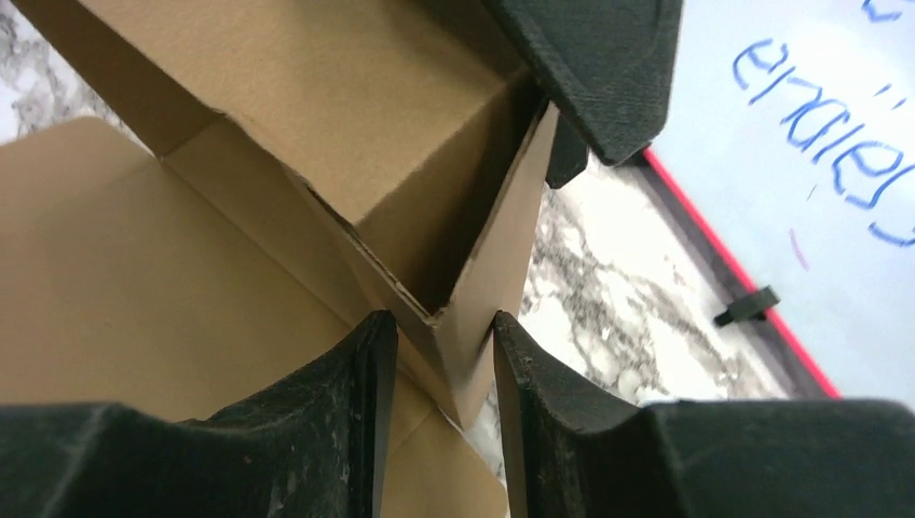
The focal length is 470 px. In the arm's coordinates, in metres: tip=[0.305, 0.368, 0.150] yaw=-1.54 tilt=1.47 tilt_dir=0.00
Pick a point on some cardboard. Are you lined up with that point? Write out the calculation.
Cardboard: at (160, 318)
Going straight down, the gripper lands at: (444, 321)
Offset right in the picture ≈ -0.134 m
Offset up in the picture ≈ 0.048 m
Picture right, in the arm's axes = (cos(yaw), sin(yaw)) = (cos(-1.54), sin(-1.54)) = (0.031, -1.000)
Picture up, in the arm's axes = (-sin(yaw), cos(yaw)) = (1.000, 0.031)
Move = offset right × picture right + offset up × picture up = -0.134 × (0.031, -1.000) + 0.048 × (1.000, 0.031) = (0.044, 0.135) m
Goal = tip + move = (0.305, 0.368) + (0.044, 0.135) = (0.349, 0.503) m
Length of the move = √(0.044² + 0.135²) = 0.142 m
Lined up (within 0.02 m)? 0.142 ≥ 0.02, so no
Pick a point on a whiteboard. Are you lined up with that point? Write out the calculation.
Whiteboard: at (782, 148)
Going straight down, the gripper lands at: (444, 321)
Offset right in the picture ≈ 0.251 m
Offset up in the picture ≈ 0.183 m
Picture right, in the arm's axes = (cos(yaw), sin(yaw)) = (cos(-1.54), sin(-1.54)) = (0.031, -1.000)
Picture up, in the arm's axes = (-sin(yaw), cos(yaw)) = (1.000, 0.031)
Move = offset right × picture right + offset up × picture up = 0.251 × (0.031, -1.000) + 0.183 × (1.000, 0.031) = (0.191, -0.245) m
Goal = tip + move = (0.305, 0.368) + (0.191, -0.245) = (0.496, 0.123) m
Length of the move = √(0.191² + (-0.245)²) = 0.311 m
Lined up (within 0.02 m)? 0.311 ≥ 0.02, so no
